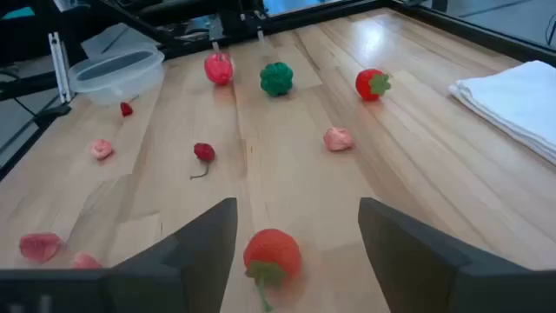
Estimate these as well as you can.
<question>One person says the red fruit seen at <219, 69> is left of the red toy strawberry seen at <371, 82> in the camera view; another says right. Which word did the correct person use: right or left?
A: right B: left</question>
<answer>B</answer>
<question>A guess about which side of the red toy strawberry seen at <371, 82> the red fruit seen at <219, 69> is on turned out correct. Which side was guessed, right or left?
A: right B: left</question>
<answer>B</answer>
